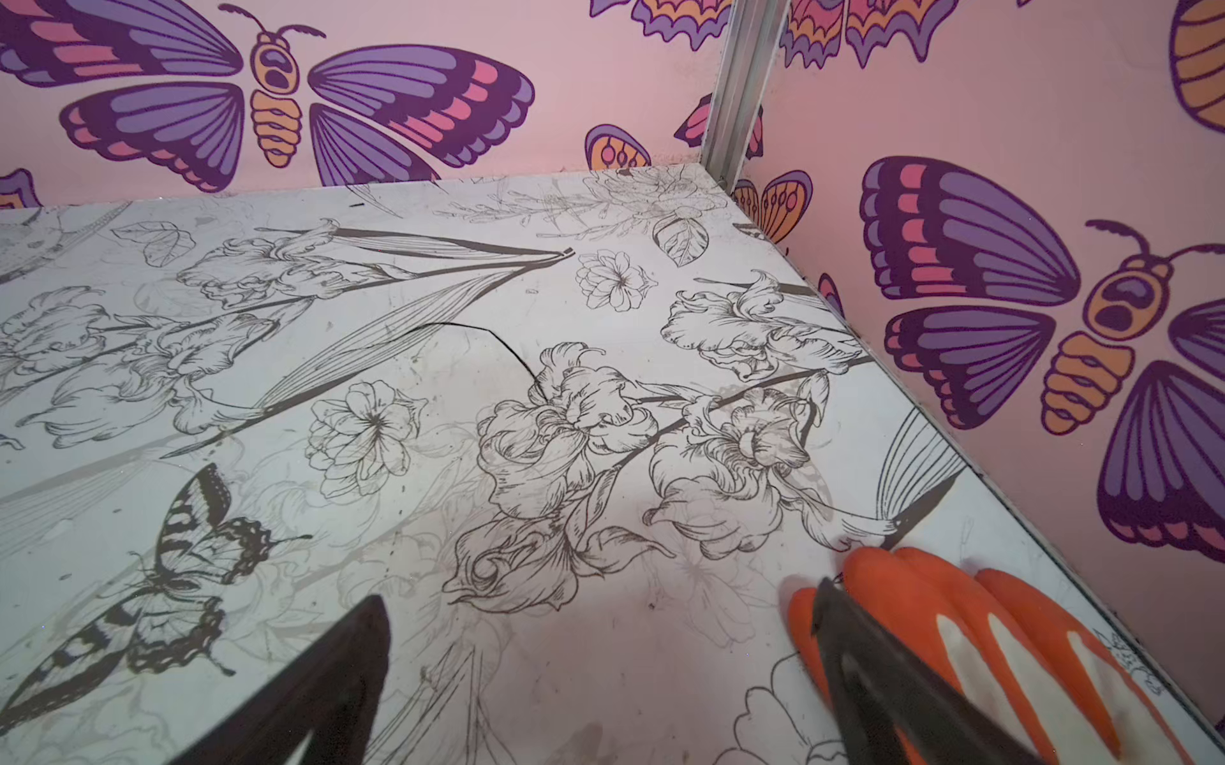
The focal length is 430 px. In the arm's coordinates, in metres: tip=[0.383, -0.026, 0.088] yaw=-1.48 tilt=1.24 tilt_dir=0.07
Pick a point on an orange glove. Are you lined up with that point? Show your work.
Orange glove: pixel (997, 639)
Where the gripper would land if lowered vertically: (584, 695)
Offset right in the picture ≈ 0.144 m
Offset up in the picture ≈ 0.012 m
Picture right, in the arm's axes = (cos(yaw), sin(yaw)) = (cos(-1.48), sin(-1.48)) = (0.091, -0.996)
Picture up, in the arm's axes = (-sin(yaw), cos(yaw)) = (0.996, 0.091)
Move = offset right * picture right + offset up * picture up = 0.144 * (0.091, -0.996) + 0.012 * (0.996, 0.091) = (0.025, -0.142) m
Goal = tip + move = (0.383, -0.026) + (0.025, -0.142) = (0.408, -0.168) m
Distance to move = sqrt(0.025^2 + (-0.142)^2) = 0.144 m
Lined up (within 0.02 m)? 0.144 >= 0.02, so no
